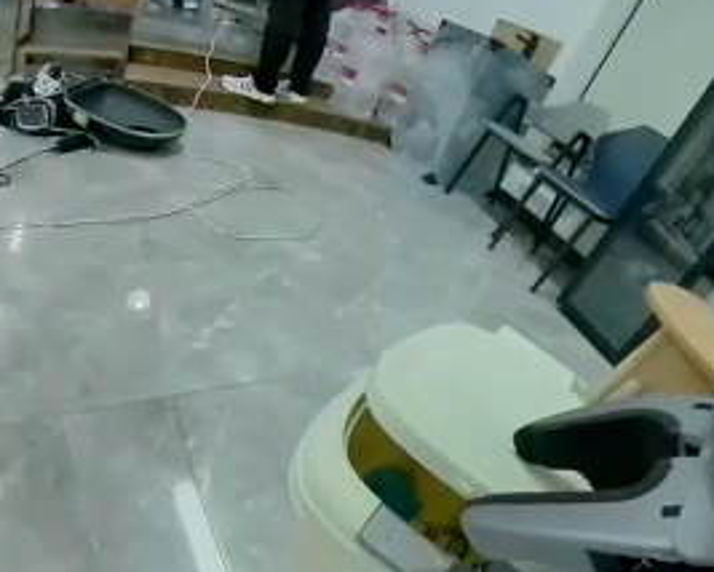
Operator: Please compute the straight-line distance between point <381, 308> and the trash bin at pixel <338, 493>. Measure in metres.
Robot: 0.889 m
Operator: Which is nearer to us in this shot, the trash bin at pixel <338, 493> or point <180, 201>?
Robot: The trash bin at pixel <338, 493>
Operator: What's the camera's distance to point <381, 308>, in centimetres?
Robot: 110.4 cm
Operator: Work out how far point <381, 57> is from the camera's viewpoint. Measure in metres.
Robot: 2.288 m
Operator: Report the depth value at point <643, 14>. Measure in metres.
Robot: 1.775 m
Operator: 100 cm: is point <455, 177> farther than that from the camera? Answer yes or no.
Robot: Yes
